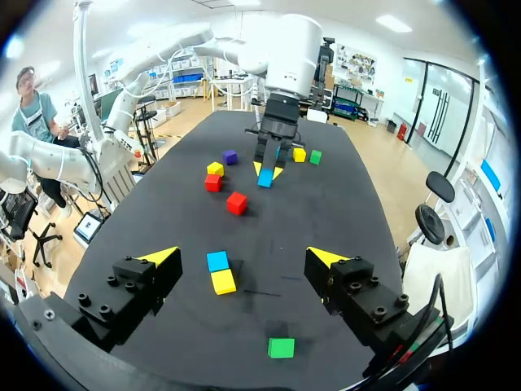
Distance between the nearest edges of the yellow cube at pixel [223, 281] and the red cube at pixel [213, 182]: 19.8 centimeters
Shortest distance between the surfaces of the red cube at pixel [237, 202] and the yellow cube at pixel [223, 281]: 12.8 centimeters
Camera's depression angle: 45°
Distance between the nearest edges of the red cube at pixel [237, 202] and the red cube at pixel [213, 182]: 5.0 centimeters
